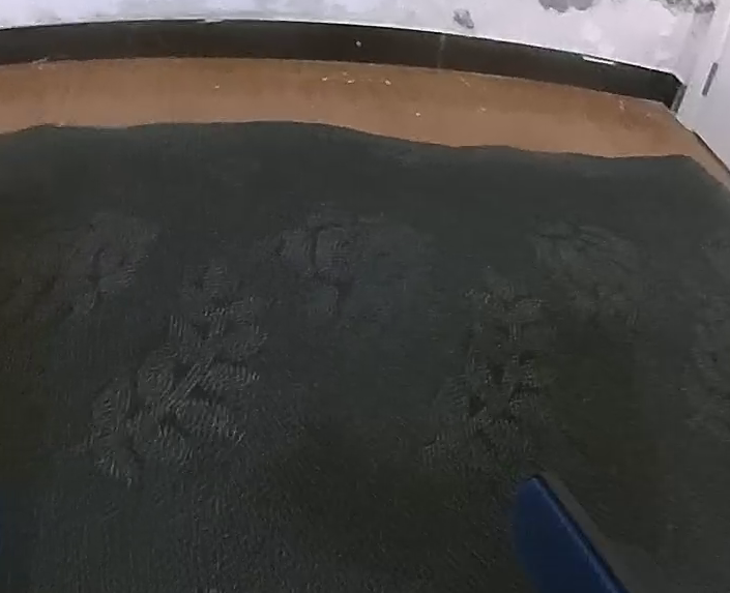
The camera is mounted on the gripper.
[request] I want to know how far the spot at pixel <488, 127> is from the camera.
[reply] around 1.487m
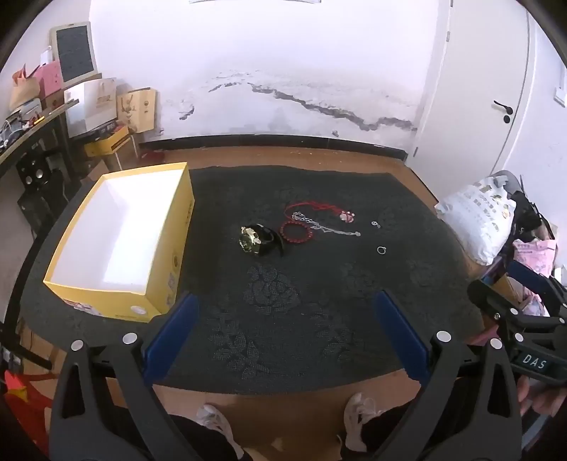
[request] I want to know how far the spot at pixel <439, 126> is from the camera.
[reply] around 1.297m
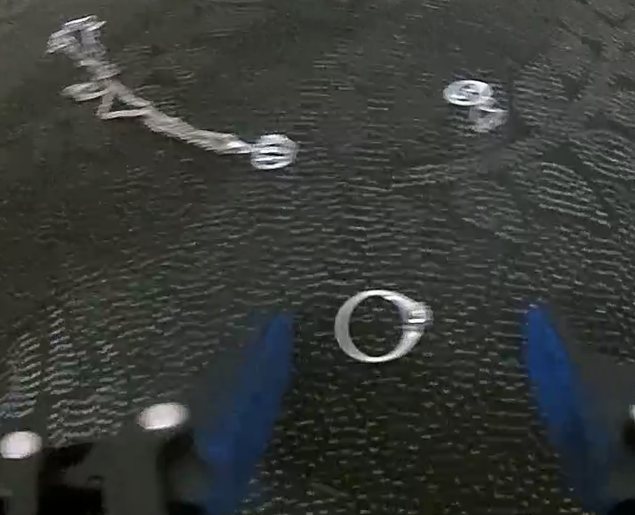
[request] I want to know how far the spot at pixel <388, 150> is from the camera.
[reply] around 0.151m
